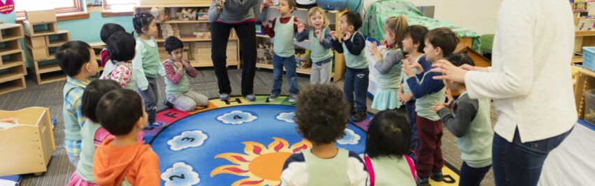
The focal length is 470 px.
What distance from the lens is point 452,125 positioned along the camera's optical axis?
224 centimetres

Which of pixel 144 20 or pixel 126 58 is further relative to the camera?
pixel 144 20

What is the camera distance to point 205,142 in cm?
361

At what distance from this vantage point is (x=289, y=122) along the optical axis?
4.07 meters

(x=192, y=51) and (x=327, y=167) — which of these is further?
(x=192, y=51)

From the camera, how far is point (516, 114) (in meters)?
1.55

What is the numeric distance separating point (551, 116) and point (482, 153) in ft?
2.32

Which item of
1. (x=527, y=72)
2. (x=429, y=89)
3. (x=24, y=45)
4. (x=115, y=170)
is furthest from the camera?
(x=24, y=45)

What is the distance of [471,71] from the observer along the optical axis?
1.60m

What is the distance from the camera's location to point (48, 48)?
5.67 meters

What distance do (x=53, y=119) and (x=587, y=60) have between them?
13.2ft

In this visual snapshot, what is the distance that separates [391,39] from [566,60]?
191 cm

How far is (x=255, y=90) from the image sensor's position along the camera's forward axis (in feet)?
16.7

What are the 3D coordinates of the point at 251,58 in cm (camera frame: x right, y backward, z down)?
(-44, -454, -33)

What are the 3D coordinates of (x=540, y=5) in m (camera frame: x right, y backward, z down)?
(0.74, -1.43, -0.27)

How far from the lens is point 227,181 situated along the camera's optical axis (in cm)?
301

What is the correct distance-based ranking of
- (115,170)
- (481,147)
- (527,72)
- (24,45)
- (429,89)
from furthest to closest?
(24,45)
(429,89)
(481,147)
(115,170)
(527,72)

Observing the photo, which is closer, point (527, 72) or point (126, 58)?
point (527, 72)

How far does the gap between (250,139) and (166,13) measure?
108 inches

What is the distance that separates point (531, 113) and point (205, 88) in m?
4.03

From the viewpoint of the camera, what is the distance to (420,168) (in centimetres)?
291

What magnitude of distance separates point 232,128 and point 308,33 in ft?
3.86

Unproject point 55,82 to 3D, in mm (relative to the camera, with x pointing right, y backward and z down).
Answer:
(-2763, -5439, -124)
